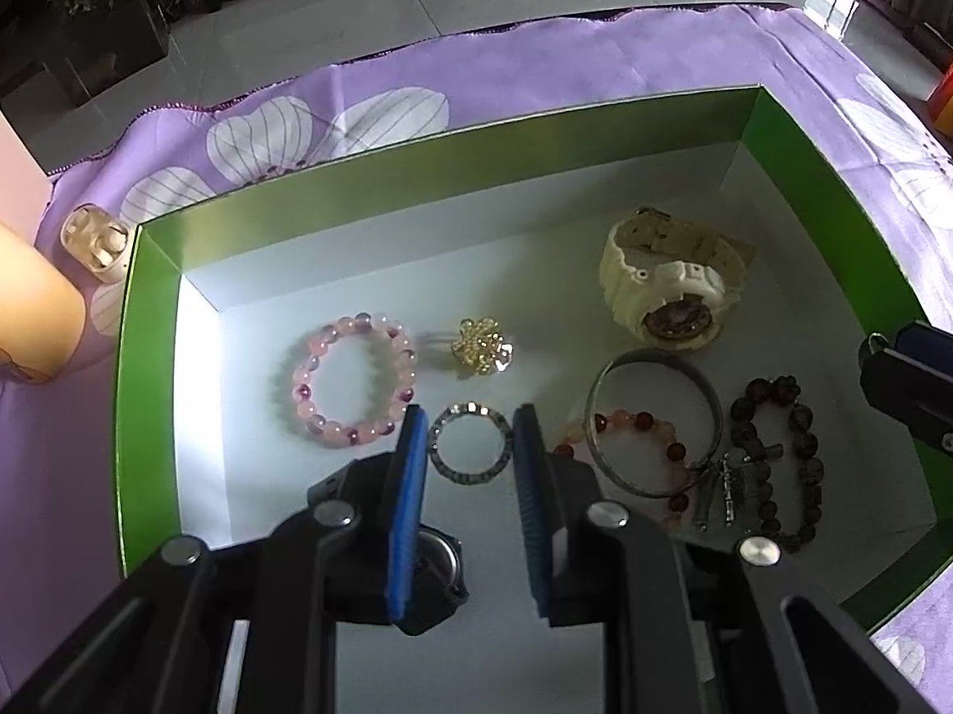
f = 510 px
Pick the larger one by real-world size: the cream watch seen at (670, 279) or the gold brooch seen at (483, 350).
the cream watch
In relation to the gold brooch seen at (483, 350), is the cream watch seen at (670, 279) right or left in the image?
right
